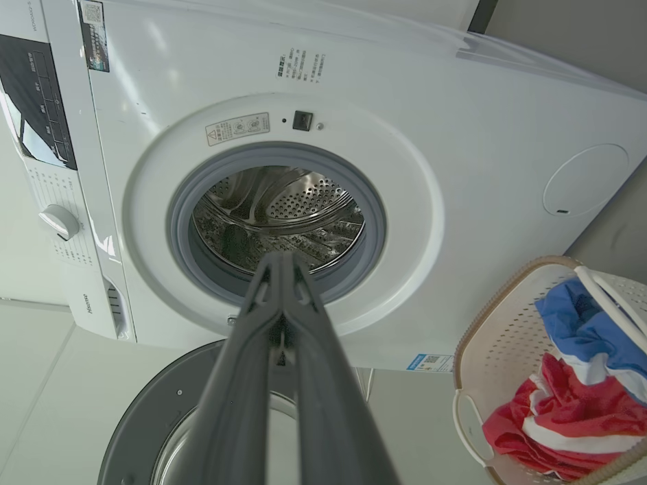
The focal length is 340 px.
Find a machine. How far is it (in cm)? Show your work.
Pixel: (385, 145)
Opposite edges: (20, 153), (600, 209)
Apparent size = sqrt((600 - 20)**2 + (209 - 153)**2) = 583 px
True size ~ 80.7 cm
Depth = focal length * true size / apparent size = 340 * 80.7 / 583 = 47.1 cm
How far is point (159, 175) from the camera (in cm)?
45.9
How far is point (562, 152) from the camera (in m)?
0.420
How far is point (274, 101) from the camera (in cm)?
39.6
